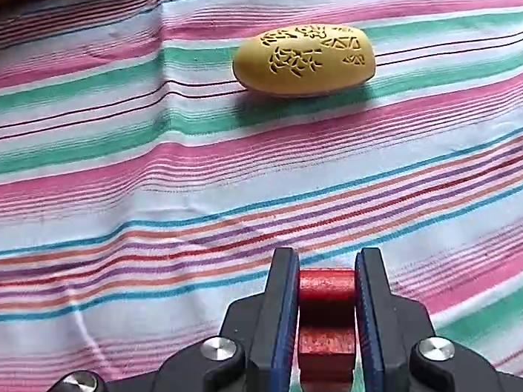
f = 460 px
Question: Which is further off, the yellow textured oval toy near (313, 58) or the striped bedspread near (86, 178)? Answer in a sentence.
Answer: The yellow textured oval toy sits farther back.

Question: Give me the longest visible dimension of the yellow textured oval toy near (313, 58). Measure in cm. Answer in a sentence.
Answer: It's 7.3 cm long.

